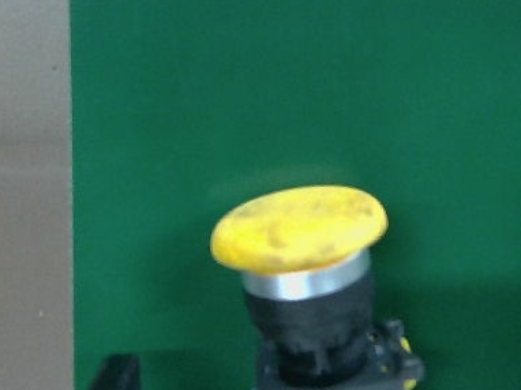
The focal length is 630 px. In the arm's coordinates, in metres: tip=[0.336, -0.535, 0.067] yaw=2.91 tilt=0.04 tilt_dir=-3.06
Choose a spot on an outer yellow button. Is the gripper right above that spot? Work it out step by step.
Outer yellow button: pixel (299, 229)
Spot straight below the gripper: (330, 370)
Gap right in the picture: about -0.009 m
Gap up in the picture: about 0.041 m
Picture right, in the arm's axes = (cos(yaw), sin(yaw)) = (cos(2.91), sin(2.91)) = (-0.973, 0.230)
Picture up, in the arm's axes = (-sin(yaw), cos(yaw)) = (-0.230, -0.973)
Move = gap right * picture right + gap up * picture up = -0.009 * (-0.973, 0.230) + 0.041 * (-0.230, -0.973) = (-0.001, -0.042) m
Target = tip + move = (0.336, -0.535) + (-0.001, -0.042) = (0.335, -0.577) m
Length of the move = sqrt((-0.001)^2 + (-0.042)^2) = 0.042 m
Lined up (within 0.02 m)? 0.042 >= 0.02, so no
